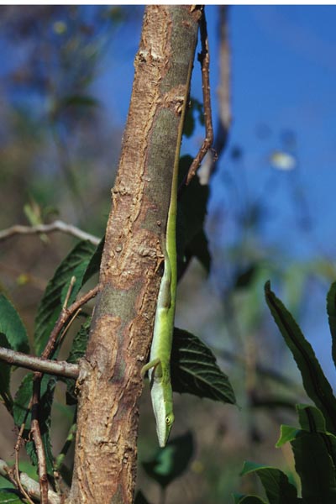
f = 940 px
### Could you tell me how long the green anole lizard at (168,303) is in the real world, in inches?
approx. 6.2 inches

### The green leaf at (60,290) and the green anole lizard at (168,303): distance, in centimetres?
approx. 9.2 centimetres

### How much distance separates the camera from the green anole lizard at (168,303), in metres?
approx. 0.386 metres

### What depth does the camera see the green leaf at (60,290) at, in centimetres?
approx. 46.1 centimetres

